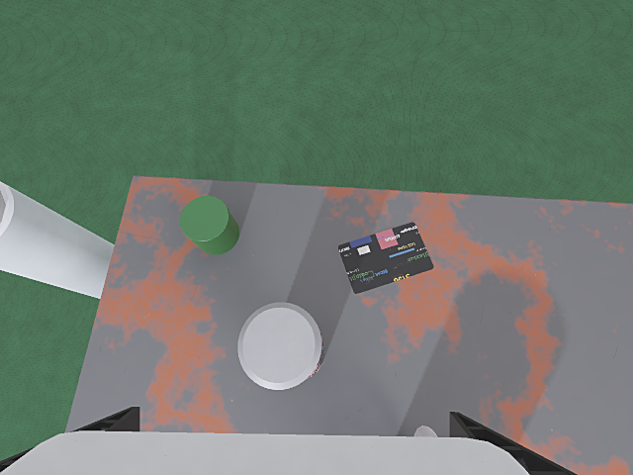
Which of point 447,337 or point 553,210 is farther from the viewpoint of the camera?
point 553,210

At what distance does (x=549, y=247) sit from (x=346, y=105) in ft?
3.883

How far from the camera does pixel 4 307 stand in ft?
4.024

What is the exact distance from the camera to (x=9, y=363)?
1167mm

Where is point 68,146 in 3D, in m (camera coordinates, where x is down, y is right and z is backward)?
(-0.345, -0.945, -1.421)

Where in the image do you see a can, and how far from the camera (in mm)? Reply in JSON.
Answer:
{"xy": [280, 346], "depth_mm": 230}

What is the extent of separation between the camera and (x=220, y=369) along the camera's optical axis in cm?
35.4

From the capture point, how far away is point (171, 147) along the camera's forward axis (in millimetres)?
1403

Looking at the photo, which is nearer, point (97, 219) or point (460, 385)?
point (460, 385)

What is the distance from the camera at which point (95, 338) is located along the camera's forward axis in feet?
1.206

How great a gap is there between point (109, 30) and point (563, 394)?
6.506 feet

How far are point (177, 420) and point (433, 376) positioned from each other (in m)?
0.239

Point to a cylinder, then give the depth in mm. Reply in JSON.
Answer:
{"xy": [210, 225], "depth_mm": 353}

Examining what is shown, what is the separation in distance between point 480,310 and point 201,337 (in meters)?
0.274

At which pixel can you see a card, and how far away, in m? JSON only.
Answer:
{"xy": [385, 257], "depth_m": 0.383}

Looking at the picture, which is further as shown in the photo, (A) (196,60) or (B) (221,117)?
(A) (196,60)

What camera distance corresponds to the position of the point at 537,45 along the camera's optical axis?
1500mm

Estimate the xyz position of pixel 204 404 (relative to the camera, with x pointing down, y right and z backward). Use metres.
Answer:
(0.154, -0.104, -0.345)

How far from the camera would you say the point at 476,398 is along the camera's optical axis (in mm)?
338

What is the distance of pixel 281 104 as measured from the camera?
145.0 centimetres
